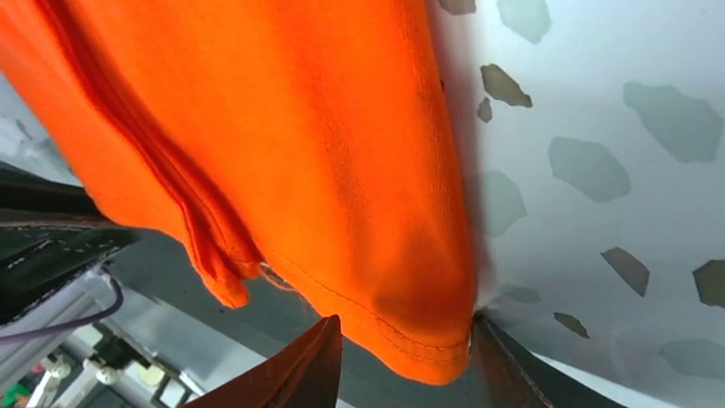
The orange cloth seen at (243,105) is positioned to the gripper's left.
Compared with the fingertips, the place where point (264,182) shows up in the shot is higher.
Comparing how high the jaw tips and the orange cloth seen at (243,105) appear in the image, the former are lower.
